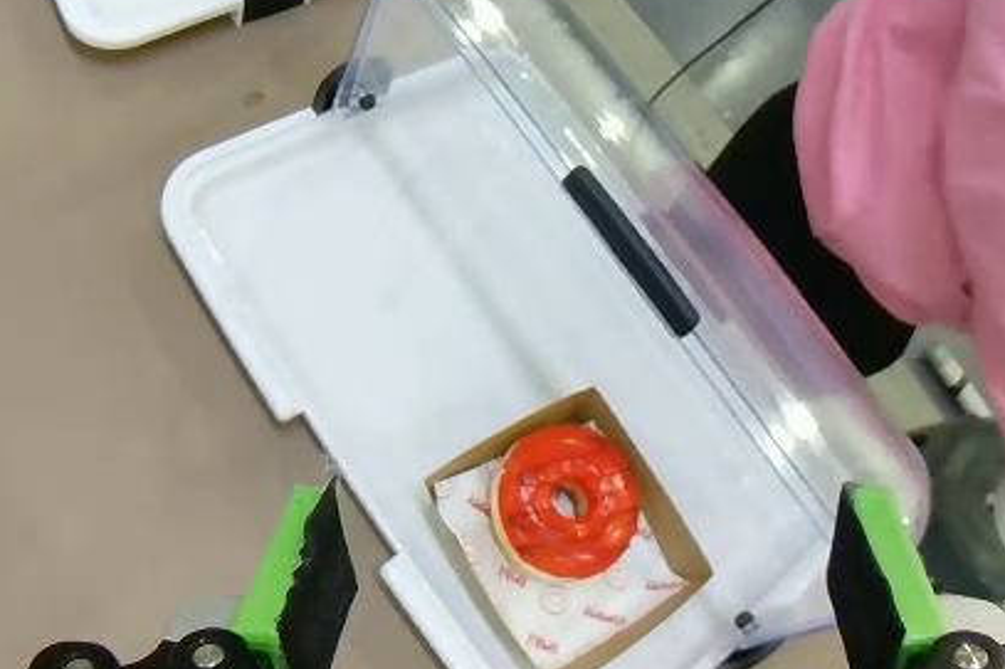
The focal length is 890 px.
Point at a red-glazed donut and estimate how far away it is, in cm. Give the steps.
Pixel: (566, 467)
Edges: (565, 425), (565, 576)
Span in the image = 576 - 425 = 151 px
Real span ≈ 9.1 cm
Distance from the camera = focal length · real span / span in the image = 890 · 9.1 / 151 = 53.6 cm
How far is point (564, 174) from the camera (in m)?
0.427
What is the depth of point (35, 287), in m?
0.483
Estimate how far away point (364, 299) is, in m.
0.557
